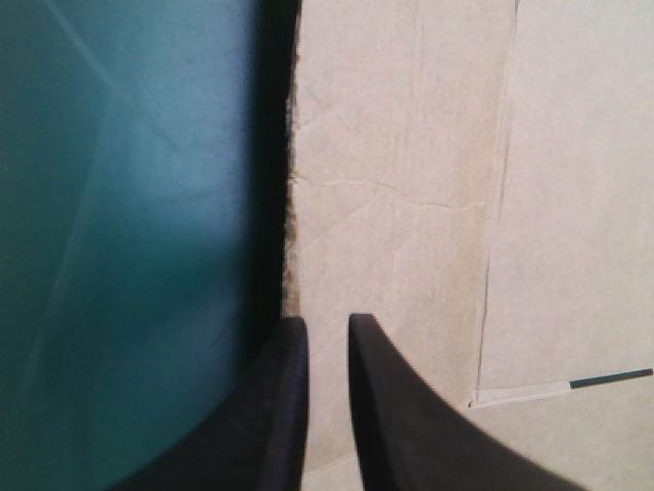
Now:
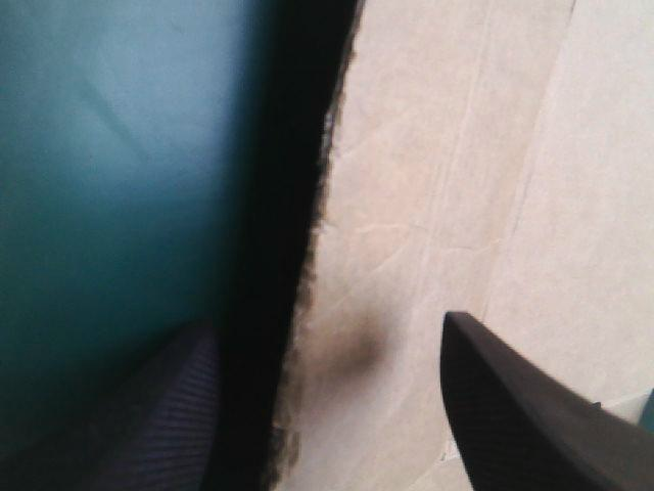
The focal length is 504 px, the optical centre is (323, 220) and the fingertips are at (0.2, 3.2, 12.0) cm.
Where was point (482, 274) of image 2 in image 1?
[467, 230]
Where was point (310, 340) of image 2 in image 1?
[299, 264]
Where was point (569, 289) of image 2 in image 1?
[579, 251]
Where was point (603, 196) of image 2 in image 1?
[596, 165]
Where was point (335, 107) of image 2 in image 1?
[291, 94]
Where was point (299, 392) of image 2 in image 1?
[297, 303]
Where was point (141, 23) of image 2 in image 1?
[166, 61]
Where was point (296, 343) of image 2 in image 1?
[289, 266]
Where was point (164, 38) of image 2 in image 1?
[182, 70]
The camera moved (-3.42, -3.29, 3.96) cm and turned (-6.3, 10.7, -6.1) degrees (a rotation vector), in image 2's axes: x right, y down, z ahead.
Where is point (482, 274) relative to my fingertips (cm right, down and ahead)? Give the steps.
In image 1: (467, 230)
Lens distortion: small
With the camera's turn undone = (467, 230) rotated by (6.3, -10.7, 6.1) degrees = (371, 185)
Disparity in x = 371 - 482 = -111 px
Pixels from centre = 371 - 323 = 48 px
Depth = (focal length * move right - pixels from centre * move ahead) / disparity = (504 * (-3.42) - 48 * 3.96) / (-111) = (-1723.68 - 190.08) / (-111) = -1913.76 / (-111) = 17.2 cm
Right of the camera = (x - centre x) * depth / focal length = (482 - 323) * 17.2 / 504 = 5.4 cm
Down from the camera = (y - centre y) * depth / focal length = (274 - 220) * 17.2 / 504 = 1.8 cm
From the fingertips = (right, down, depth) - fingertips = (5.4, 1.8, 17.2) - (0.2, 3.2, 12.0) = (5.2, -1.4, 5.2) cm
Between the fingers? no
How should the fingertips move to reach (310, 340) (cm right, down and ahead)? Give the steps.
In image 1: (299, 264)
Lens distortion: small
With the camera's turn undone = (299, 264) rotated by (6.3, -10.7, 6.1) degrees = (201, 201)
Disparity in y = 201 - 340 = -139 px
Pixels from centre = 201 - 220 = -19 px
Depth = (focal length * move down - pixels from centre * move ahead) / disparity = (504 * (-3.29) - (-19) * 3.96) / (-139) = (-1658.16 - (-75.24)) / (-139) = -1582.92 / (-139) = 11.4 cm
Right of the camera = (x - centre x) * depth / focal length = (310 - 323) * 11.4 / 504 = -0.3 cm
Down from the camera = (y - centre y) * depth / focal length = (340 - 220) * 11.4 / 504 = 2.7 cm
From the fingertips = (right, down, depth) - fingertips = (-0.3, 2.7, 11.4) - (0.2, 3.2, 12.0) = (-0.5, -0.5, -0.6) cm
Between the fingers? yes
